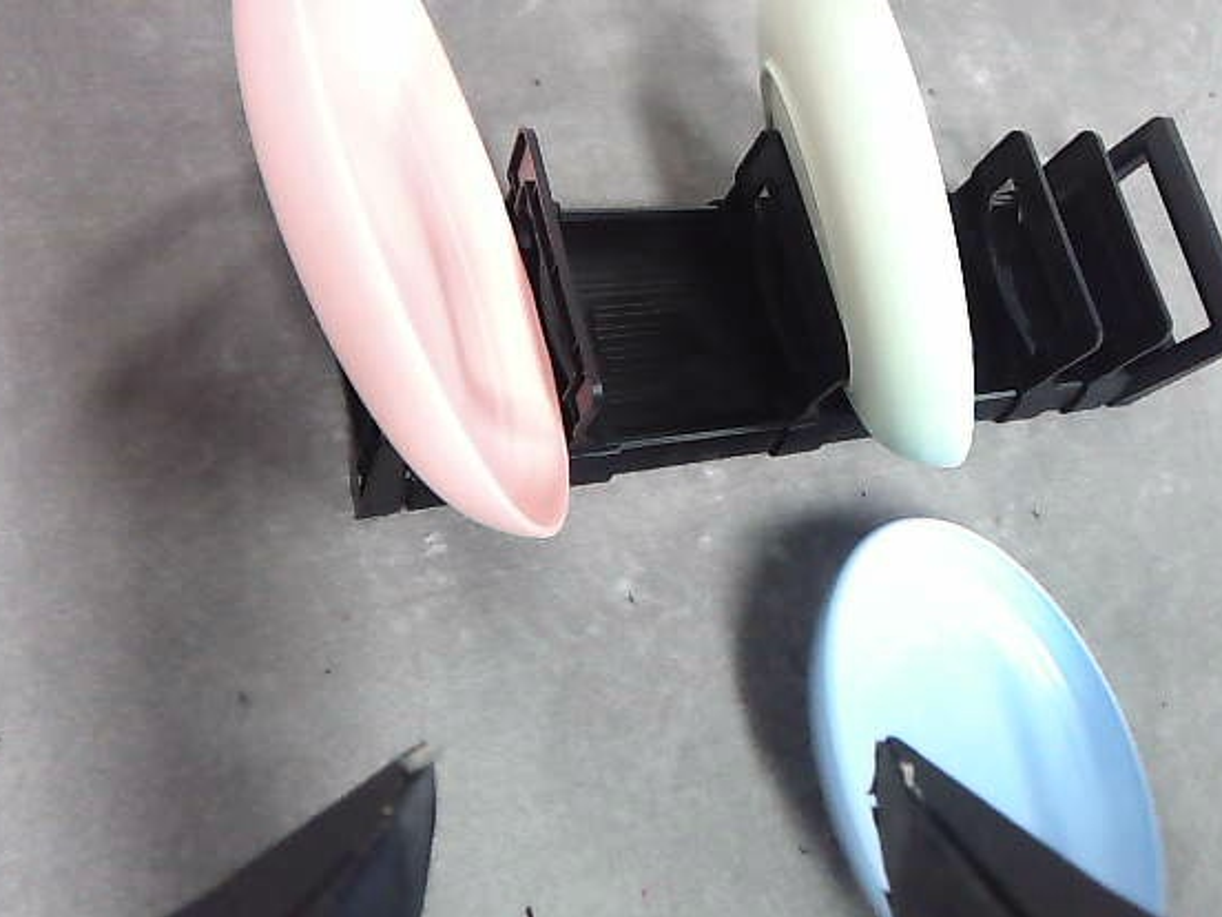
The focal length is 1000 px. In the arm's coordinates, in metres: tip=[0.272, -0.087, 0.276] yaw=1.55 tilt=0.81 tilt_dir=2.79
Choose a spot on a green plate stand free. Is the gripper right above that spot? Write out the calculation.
Green plate stand free: pixel (1085, 246)
Going straight down, the gripper lands at: (427, 894)
Error right in the picture ≈ 0.272 m
Error up in the picture ≈ 0.285 m
Picture right, in the arm's axes = (cos(yaw), sin(yaw)) = (cos(1.55), sin(1.55)) = (0.021, 1.000)
Picture up, in the arm's axes = (-sin(yaw), cos(yaw)) = (-1.000, 0.021)
Move = error right * picture right + error up * picture up = 0.272 * (0.021, 1.000) + 0.285 * (-1.000, 0.021) = (-0.279, 0.278) m
Goal = tip + move = (0.272, -0.087) + (-0.279, 0.278) = (-0.007, 0.191) m
Distance to move = sqrt((-0.279)^2 + 0.278^2) = 0.394 m
Lined up (within 0.02 m)? 0.394 >= 0.02, so no
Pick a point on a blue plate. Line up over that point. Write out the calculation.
Blue plate: pixel (964, 689)
Going straight down, the gripper lands at: (427, 894)
Error right in the picture ≈ 0.225 m
Error up in the picture ≈ 0.087 m
Picture right, in the arm's axes = (cos(yaw), sin(yaw)) = (cos(1.55), sin(1.55)) = (0.021, 1.000)
Picture up, in the arm's axes = (-sin(yaw), cos(yaw)) = (-1.000, 0.021)
Move = error right * picture right + error up * picture up = 0.225 * (0.021, 1.000) + 0.087 * (-1.000, 0.021) = (-0.082, 0.227) m
Goal = tip + move = (0.272, -0.087) + (-0.082, 0.227) = (0.190, 0.140) m
Distance to move = sqrt((-0.082)^2 + 0.227^2) = 0.241 m
Lined up already (within 0.02 m)? 0.241 >= 0.02, so no
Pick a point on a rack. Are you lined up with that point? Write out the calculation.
Rack: pixel (665, 335)
Going straight down, the gripper lands at: (427, 894)
Error right in the picture ≈ 0.080 m
Error up in the picture ≈ 0.229 m
Picture right, in the arm's axes = (cos(yaw), sin(yaw)) = (cos(1.55), sin(1.55)) = (0.021, 1.000)
Picture up, in the arm's axes = (-sin(yaw), cos(yaw)) = (-1.000, 0.021)
Move = error right * picture right + error up * picture up = 0.080 * (0.021, 1.000) + 0.229 * (-1.000, 0.021) = (-0.227, 0.085) m
Goal = tip + move = (0.272, -0.087) + (-0.227, 0.085) = (0.045, -0.002) m
Distance to move = sqrt((-0.227)^2 + 0.085^2) = 0.242 m
Lined up (within 0.02 m)? 0.242 >= 0.02, so no
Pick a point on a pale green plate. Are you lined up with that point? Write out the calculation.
Pale green plate: pixel (875, 220)
Going straight down, the gripper lands at: (427, 894)
Error right in the picture ≈ 0.093 m
Error up in the picture ≈ 0.174 m
Picture right, in the arm's axes = (cos(yaw), sin(yaw)) = (cos(1.55), sin(1.55)) = (0.021, 1.000)
Picture up, in the arm's axes = (-sin(yaw), cos(yaw)) = (-1.000, 0.021)
Move = error right * picture right + error up * picture up = 0.093 * (0.021, 1.000) + 0.174 * (-1.000, 0.021) = (-0.172, 0.097) m
Goal = tip + move = (0.272, -0.087) + (-0.172, 0.097) = (0.100, 0.010) m
Distance to move = sqrt((-0.172)^2 + 0.097^2) = 0.197 m
Lined up (within 0.02 m)? 0.197 >= 0.02, so no
